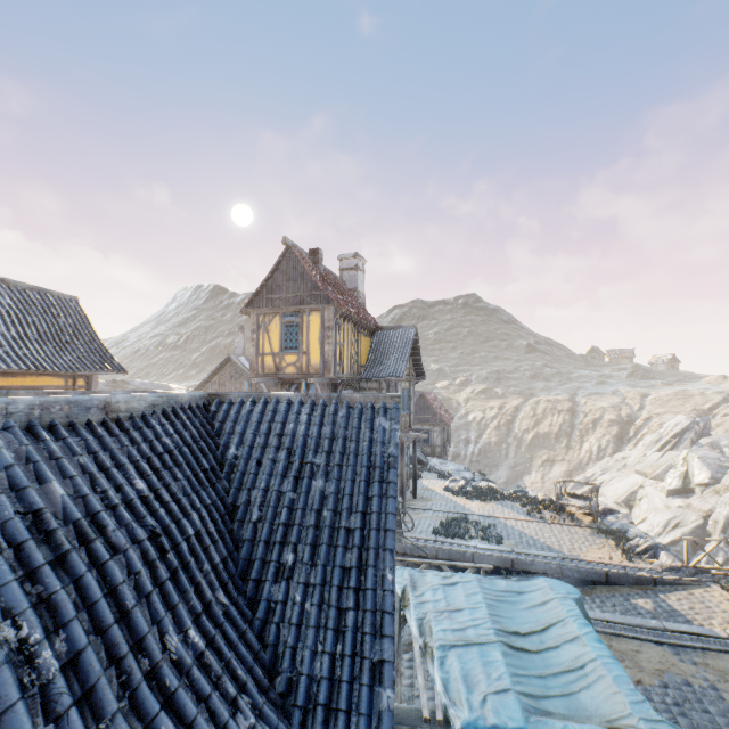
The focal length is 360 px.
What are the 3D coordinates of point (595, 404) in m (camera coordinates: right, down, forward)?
(40.58, 7.11, 64.12)

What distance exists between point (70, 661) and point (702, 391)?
84533mm

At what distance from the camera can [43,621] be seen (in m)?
2.31

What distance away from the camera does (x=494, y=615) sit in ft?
18.3

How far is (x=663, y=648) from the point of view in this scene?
9250mm

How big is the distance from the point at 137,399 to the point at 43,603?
92.3 inches

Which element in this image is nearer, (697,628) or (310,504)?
(310,504)

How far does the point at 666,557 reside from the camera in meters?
13.6

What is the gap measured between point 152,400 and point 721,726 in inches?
473

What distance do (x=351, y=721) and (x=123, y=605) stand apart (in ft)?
7.15

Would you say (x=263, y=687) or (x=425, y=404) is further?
(x=425, y=404)

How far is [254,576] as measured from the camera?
4.03 metres

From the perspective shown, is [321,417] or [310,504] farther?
[321,417]

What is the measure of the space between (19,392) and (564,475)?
56748mm

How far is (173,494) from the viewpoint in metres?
3.91

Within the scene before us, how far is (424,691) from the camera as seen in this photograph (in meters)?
4.19

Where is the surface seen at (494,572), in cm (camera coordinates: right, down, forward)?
(514, 819, 1437)

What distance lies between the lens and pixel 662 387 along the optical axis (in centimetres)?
7169

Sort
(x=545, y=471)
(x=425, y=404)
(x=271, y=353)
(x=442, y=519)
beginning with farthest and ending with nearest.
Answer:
(x=545, y=471)
(x=425, y=404)
(x=442, y=519)
(x=271, y=353)

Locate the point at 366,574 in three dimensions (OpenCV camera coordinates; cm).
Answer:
(2, 229, 397)

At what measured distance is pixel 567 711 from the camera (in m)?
4.06

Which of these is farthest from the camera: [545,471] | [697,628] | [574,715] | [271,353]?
[545,471]

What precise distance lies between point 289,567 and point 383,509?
1230mm
